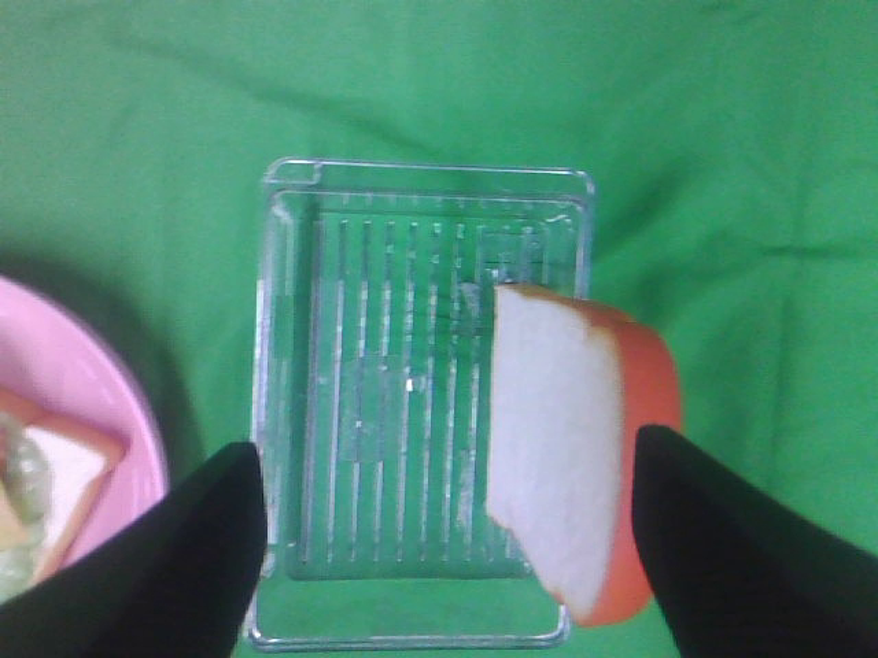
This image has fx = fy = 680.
Which lateral direction should the slice be displaced in so that it is horizontally centred in the frame, the camera remaining stationary? Left.
which way do i move the gripper sideways to get away from the plate at (56, 362)? Right.
